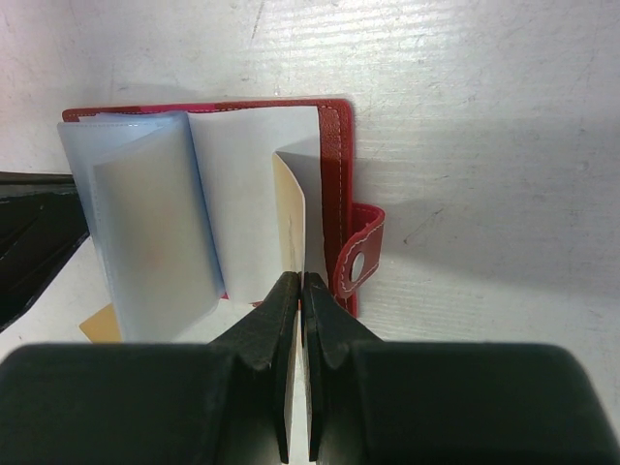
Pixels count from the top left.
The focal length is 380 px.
[request] distance from camera to the spot at (588,92)?
[reply] Approximately 4.3 in
[request] How much distance lies between the spot at (558,289) and the spot at (604,341), point to point?
[reply] Approximately 1.0 in
[request] Identify the one closer to the camera: the spot at (558,289) or the spot at (172,272).
[reply] The spot at (558,289)
[request] The spot at (604,341) or the spot at (532,48): which one is nearer the camera?
[reply] The spot at (532,48)
[request] I'd like the distance from the camera to the spot at (507,323).
[reply] Approximately 6.0 in
[request] What depth would a depth sensor at the camera report for the spot at (208,27)?
[reply] Approximately 5.8 in
[request] How distant is the spot at (532,48) from the spot at (208,27)?
[reply] Approximately 4.5 in
